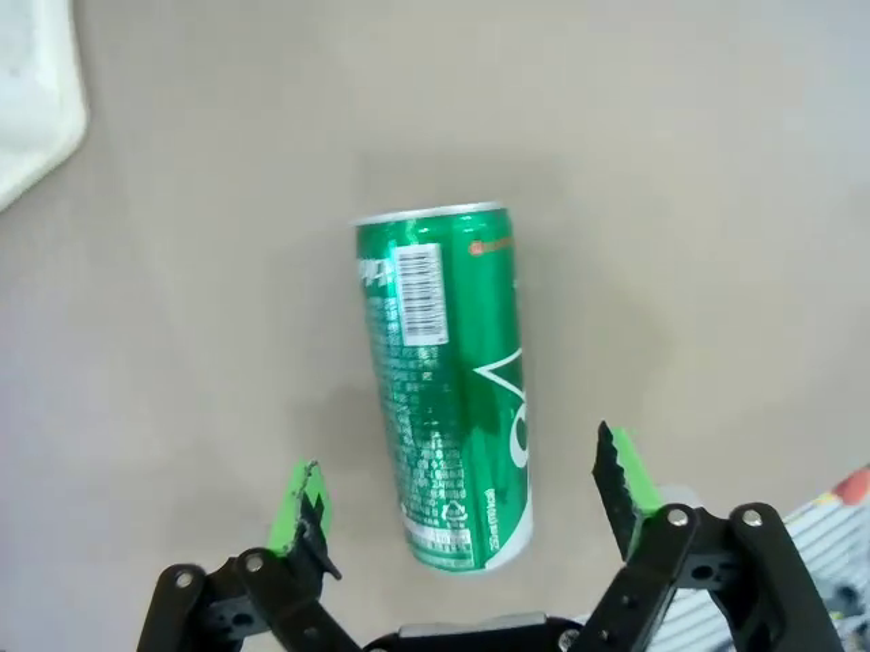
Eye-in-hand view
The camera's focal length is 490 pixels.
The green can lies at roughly 14.3cm from the camera.
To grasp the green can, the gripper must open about 4.7cm.
